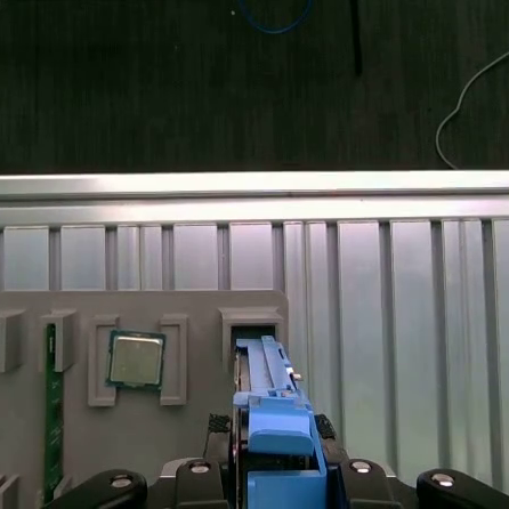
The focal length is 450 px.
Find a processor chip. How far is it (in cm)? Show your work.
Location: (135, 352)
Opposite edges: (108, 358), (162, 361)
Size in pixels = √((162 - 108)² + (361 - 358)²) = 54 px
Actual size ≈ 3.5 cm
Depth = focal length × actual size / size in pixels = 450 × 3.5 / 54 = 29.2 cm
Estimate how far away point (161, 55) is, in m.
1.152
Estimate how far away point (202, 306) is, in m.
0.314
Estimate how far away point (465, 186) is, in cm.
33.8
